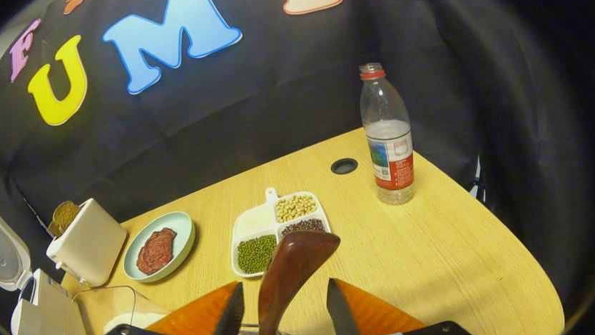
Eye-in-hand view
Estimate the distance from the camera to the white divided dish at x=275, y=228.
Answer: 0.351 m.
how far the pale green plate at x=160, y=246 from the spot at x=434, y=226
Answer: 0.486 m.
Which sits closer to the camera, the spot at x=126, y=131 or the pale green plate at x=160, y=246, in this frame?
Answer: The pale green plate at x=160, y=246.
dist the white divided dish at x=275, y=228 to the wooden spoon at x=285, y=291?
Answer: 0.249 m.
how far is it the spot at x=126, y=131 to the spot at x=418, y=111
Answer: 0.842 m.
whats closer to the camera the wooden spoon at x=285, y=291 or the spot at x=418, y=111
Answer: The wooden spoon at x=285, y=291.
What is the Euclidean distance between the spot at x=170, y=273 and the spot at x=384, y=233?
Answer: 0.376 m.
